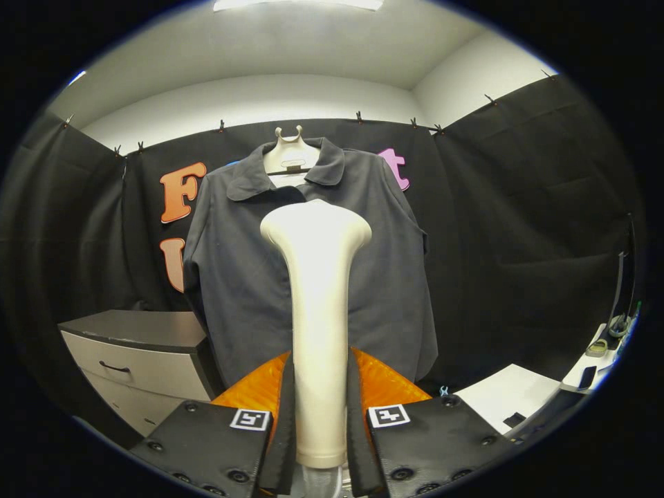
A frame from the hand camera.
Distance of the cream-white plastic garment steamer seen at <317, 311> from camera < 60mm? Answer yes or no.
No
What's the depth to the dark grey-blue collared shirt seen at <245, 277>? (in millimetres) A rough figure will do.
Approximately 362mm
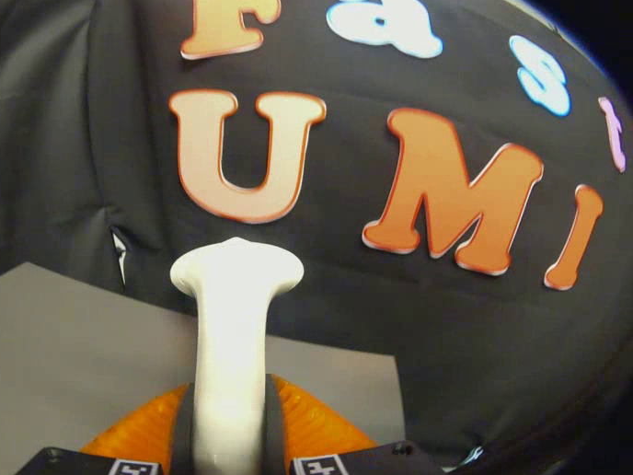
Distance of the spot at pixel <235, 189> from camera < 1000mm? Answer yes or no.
Yes
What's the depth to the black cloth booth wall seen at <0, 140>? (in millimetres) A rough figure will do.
Approximately 312mm
